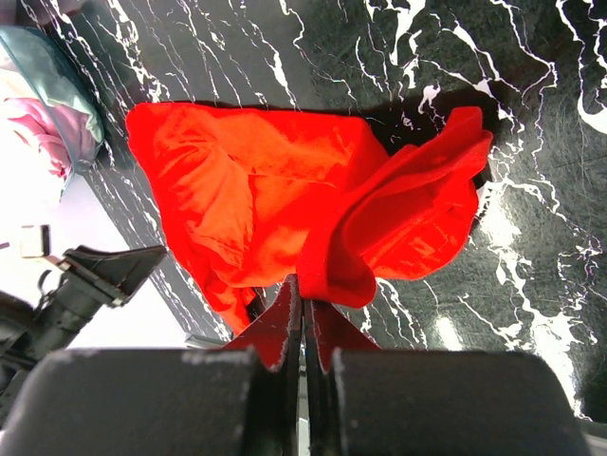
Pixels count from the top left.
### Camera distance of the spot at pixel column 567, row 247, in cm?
23.8 centimetres.

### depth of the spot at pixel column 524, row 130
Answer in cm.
22.0 centimetres.

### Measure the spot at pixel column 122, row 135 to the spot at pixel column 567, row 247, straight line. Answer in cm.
61.0 centimetres.

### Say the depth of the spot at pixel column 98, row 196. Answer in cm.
85.5 centimetres.

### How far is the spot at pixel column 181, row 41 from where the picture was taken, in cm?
38.4 centimetres.

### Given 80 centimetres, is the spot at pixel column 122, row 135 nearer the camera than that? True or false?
True.

